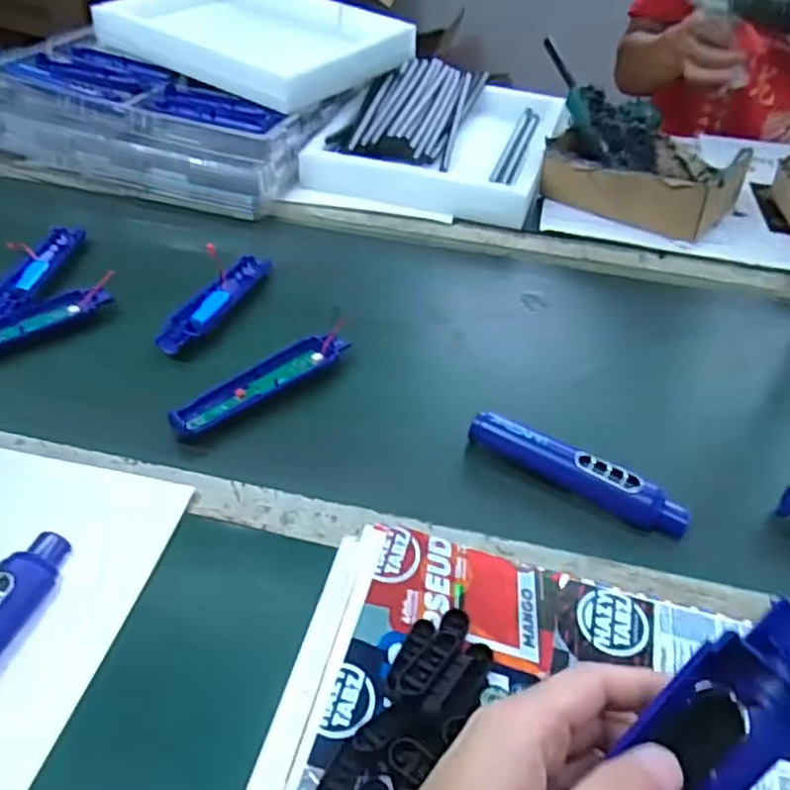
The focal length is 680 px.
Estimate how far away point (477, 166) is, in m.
0.913
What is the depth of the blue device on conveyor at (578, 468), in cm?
52.4
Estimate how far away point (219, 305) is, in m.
0.662
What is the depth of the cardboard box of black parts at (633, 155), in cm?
87.8
